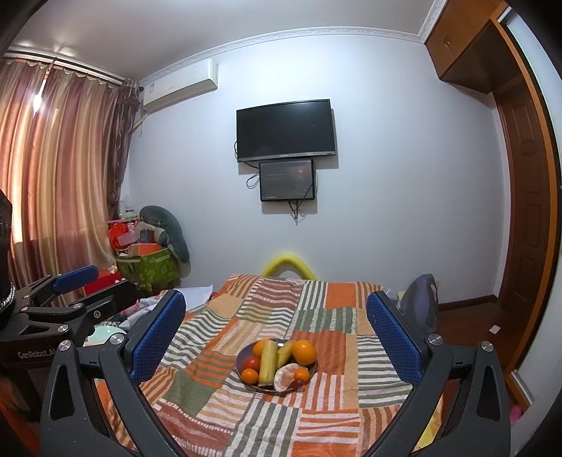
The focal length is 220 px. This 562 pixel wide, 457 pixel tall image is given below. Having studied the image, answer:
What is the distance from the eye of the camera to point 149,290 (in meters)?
1.443

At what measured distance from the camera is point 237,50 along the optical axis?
145.8 cm

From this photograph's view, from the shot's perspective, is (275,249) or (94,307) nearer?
(94,307)

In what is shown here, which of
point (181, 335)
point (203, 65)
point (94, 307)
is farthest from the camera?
point (203, 65)

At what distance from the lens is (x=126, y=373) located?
50 mm

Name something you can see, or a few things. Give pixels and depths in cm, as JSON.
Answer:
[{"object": "plate", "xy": [241, 364], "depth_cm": 45.2}]

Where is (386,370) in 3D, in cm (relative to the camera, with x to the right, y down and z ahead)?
(26.8, 32.9, 39.6)

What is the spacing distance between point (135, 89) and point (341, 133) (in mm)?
2184

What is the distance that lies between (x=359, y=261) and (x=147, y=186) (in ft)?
6.686

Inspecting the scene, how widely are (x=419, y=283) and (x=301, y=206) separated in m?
1.046

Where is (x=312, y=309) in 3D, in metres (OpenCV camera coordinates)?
(0.130, 0.267, 0.724)

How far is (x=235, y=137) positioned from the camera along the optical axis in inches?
62.90

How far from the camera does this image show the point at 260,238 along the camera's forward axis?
1674 millimetres

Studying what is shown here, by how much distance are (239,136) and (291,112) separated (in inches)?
16.79

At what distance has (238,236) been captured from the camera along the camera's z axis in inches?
67.39

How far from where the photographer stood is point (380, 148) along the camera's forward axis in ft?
4.471

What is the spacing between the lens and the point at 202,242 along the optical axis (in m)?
1.795
